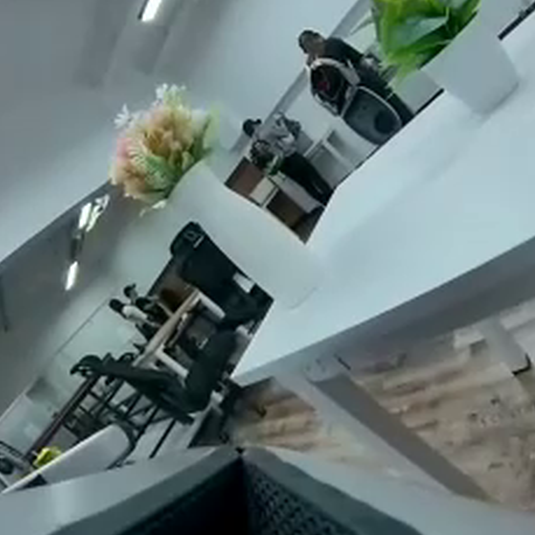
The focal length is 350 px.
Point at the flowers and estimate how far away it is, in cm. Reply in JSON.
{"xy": [167, 141], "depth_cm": 43.7}
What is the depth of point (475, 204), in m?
0.285
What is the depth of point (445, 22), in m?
0.326
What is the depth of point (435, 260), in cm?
28.9
